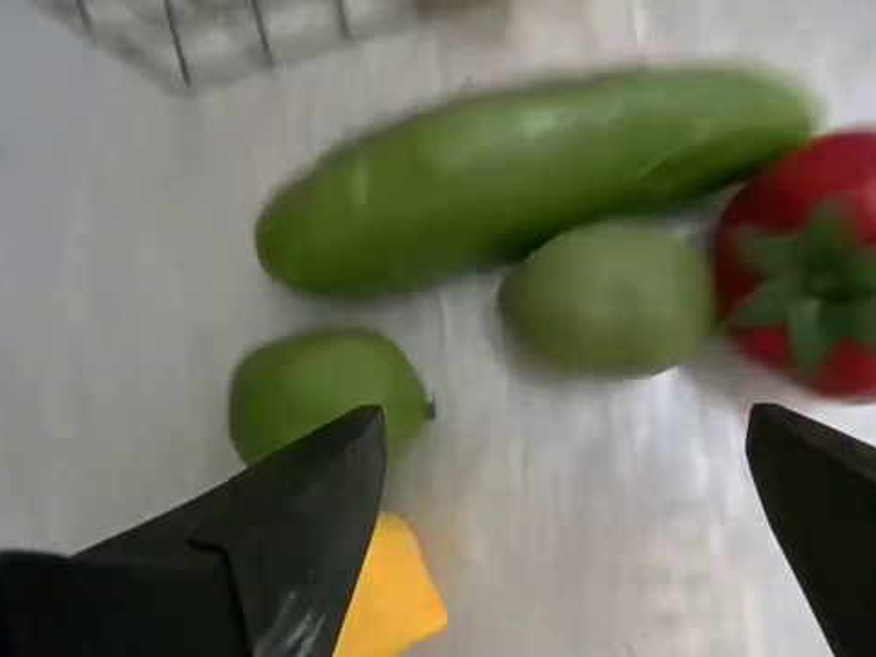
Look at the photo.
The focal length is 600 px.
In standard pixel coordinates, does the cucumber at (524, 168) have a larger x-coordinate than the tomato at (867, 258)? No.
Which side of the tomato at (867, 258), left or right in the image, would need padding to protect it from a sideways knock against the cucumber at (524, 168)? Left.
